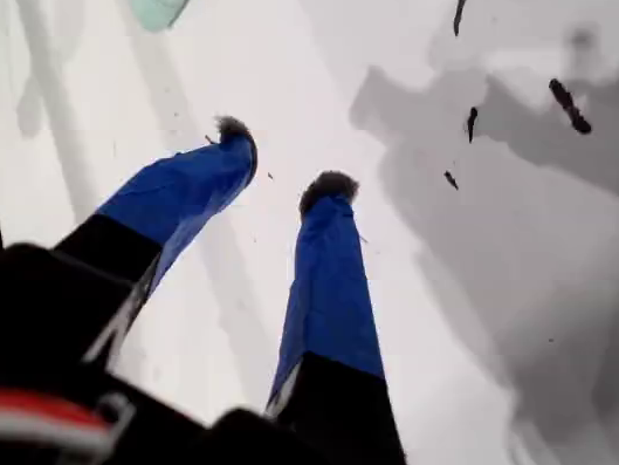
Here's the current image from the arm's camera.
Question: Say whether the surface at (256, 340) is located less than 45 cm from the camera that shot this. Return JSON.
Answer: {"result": true}

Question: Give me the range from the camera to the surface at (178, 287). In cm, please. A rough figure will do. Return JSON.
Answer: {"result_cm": 33}

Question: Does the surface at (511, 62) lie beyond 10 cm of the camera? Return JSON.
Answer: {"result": true}

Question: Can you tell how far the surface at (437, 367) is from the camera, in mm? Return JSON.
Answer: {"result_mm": 206}

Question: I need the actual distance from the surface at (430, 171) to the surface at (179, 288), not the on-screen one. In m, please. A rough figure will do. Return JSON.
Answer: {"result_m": 0.19}

